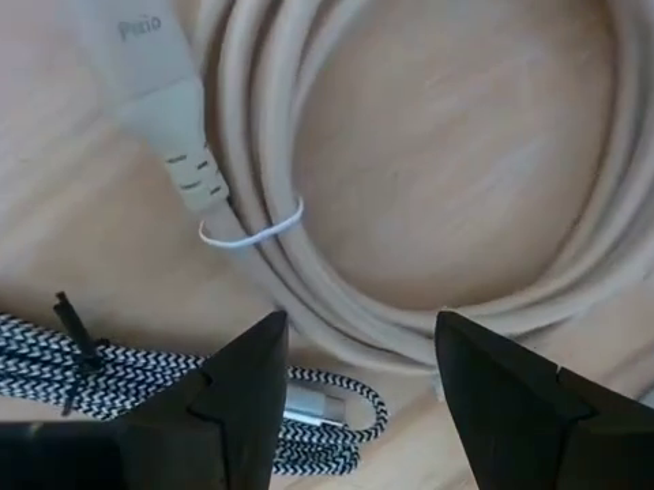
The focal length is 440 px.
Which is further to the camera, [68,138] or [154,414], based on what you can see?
[68,138]

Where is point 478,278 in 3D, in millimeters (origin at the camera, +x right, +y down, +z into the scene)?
(47, 10, 137)

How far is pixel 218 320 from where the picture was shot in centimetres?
12.0

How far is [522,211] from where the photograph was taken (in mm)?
133

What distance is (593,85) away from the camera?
0.404 feet

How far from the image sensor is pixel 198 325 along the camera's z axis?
11.9cm

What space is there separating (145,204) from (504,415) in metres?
0.088

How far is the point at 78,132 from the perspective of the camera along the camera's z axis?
0.313ft

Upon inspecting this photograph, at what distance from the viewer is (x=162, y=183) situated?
104 mm

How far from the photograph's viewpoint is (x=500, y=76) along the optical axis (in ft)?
0.380

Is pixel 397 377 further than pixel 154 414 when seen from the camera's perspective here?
Yes

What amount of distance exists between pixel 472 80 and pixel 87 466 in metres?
0.114

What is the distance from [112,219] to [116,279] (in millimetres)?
16

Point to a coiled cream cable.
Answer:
(425,204)

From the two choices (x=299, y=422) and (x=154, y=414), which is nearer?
(x=154, y=414)

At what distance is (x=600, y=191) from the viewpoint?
13.7cm

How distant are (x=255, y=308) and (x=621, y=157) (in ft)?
0.387

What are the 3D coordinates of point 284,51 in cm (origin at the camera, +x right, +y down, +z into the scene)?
(-0.9, -4.1, 9.4)
